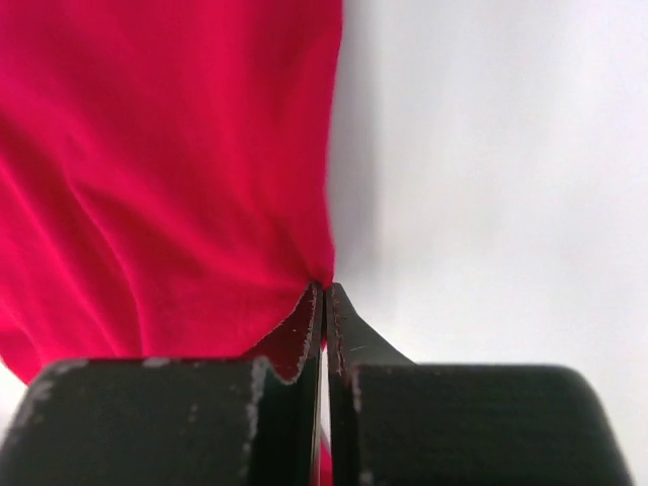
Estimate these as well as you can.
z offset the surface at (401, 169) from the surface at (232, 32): 20 millimetres.
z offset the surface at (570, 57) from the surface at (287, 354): 41 millimetres.
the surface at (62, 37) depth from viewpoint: 127 millimetres.
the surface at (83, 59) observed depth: 129 millimetres.
